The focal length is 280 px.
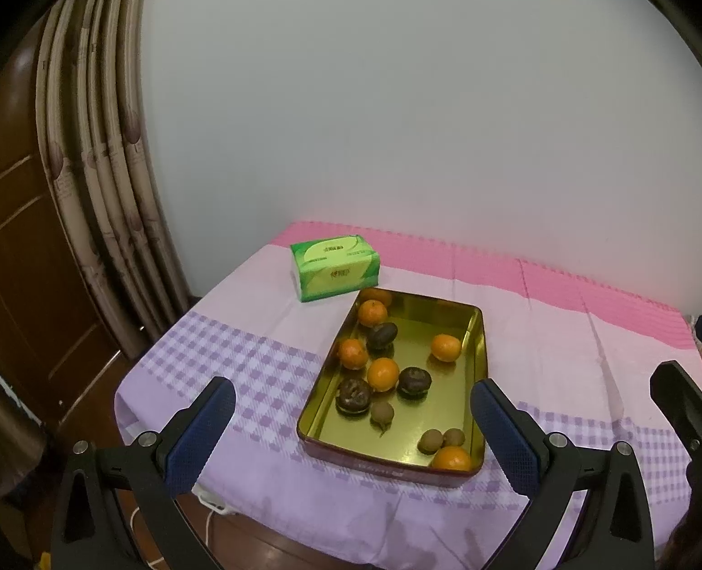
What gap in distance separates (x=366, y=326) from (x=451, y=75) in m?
0.50

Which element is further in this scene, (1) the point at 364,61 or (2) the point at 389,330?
(1) the point at 364,61

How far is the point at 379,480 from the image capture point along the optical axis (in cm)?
22.1

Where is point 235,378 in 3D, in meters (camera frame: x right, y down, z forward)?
(-0.148, 0.119, 0.321)

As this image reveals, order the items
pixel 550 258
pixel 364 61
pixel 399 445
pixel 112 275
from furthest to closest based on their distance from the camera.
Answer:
pixel 112 275 > pixel 550 258 > pixel 364 61 > pixel 399 445

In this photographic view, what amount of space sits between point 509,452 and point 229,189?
2.832 feet

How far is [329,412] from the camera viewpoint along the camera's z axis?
28.7cm

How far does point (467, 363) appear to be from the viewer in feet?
1.11

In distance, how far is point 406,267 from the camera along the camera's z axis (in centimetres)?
53.0

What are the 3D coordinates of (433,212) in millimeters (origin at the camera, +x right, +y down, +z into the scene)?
(182, -162, 585)

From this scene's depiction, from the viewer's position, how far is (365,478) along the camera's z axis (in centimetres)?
22.4

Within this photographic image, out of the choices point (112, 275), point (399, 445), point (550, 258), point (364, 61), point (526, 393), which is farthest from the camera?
point (112, 275)

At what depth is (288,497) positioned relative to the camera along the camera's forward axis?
0.20 meters

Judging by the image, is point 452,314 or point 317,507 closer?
point 317,507

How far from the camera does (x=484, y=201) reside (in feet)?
1.73

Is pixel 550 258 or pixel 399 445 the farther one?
pixel 550 258

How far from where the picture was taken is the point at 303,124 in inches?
22.29

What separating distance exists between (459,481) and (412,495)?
0.05m

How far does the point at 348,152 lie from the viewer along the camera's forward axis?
575 millimetres

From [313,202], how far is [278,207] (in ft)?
0.38

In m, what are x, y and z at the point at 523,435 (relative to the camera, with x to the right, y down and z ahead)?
(0.053, 0.045, 0.064)

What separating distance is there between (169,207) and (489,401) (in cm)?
115.5

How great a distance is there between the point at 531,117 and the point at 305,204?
1.870 ft
